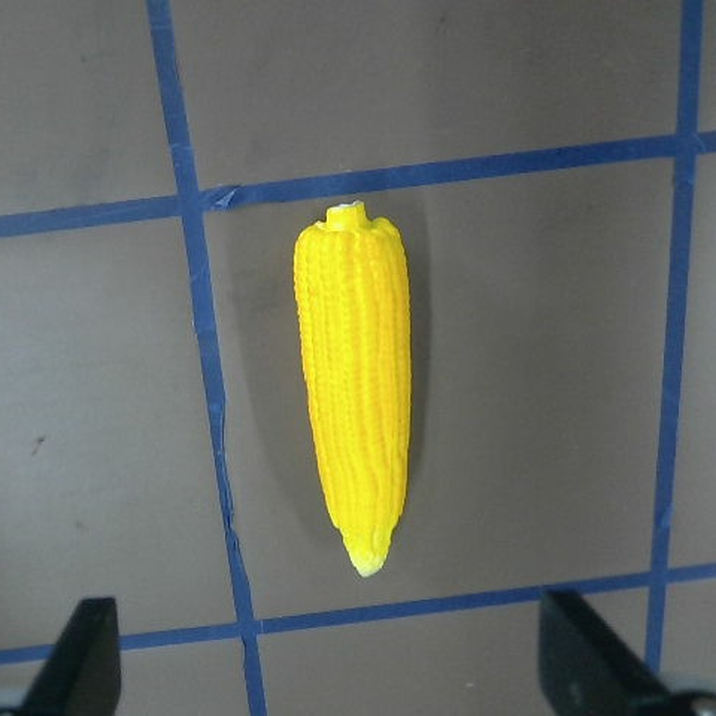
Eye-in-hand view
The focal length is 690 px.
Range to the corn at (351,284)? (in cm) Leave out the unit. 29.3
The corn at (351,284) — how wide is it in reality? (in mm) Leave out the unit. 47
